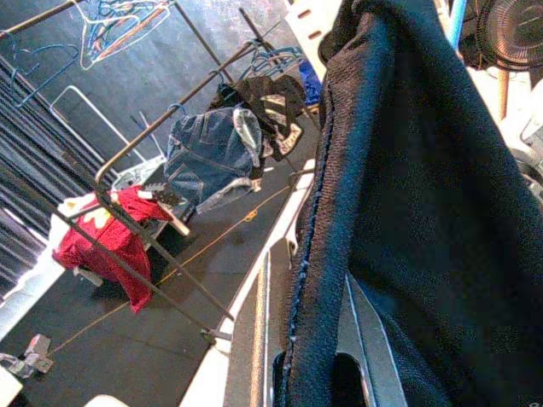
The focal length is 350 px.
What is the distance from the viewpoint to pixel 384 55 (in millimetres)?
83

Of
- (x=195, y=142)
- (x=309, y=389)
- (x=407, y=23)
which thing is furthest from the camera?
(x=195, y=142)

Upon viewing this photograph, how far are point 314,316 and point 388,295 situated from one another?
0.045m

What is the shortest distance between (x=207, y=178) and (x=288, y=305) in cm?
111.6

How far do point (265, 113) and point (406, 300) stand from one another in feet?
3.914

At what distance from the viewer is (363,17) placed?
0.091 m

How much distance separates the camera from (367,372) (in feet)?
0.203

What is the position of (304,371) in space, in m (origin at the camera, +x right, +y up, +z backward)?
(0.006, -0.030, -0.062)

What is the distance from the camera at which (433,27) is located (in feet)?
0.283

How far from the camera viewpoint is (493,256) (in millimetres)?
96

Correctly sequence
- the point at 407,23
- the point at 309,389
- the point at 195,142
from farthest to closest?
the point at 195,142
the point at 407,23
the point at 309,389

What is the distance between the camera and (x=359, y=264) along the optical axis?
103 millimetres

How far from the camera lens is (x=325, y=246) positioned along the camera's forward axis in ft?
0.222

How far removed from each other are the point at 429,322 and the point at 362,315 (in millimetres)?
41

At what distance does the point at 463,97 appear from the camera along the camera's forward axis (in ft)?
0.284

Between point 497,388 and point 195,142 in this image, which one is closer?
point 497,388

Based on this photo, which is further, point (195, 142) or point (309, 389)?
point (195, 142)

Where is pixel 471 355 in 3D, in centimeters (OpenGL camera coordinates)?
(5.6, -4.3, -9.6)

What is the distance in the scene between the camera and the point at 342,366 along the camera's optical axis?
65 mm

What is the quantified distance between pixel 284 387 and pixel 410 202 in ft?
0.208

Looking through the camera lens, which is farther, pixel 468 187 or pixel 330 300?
pixel 468 187

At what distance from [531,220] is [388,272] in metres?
0.038

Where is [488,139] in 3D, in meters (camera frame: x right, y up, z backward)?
(0.055, 0.016, -0.087)
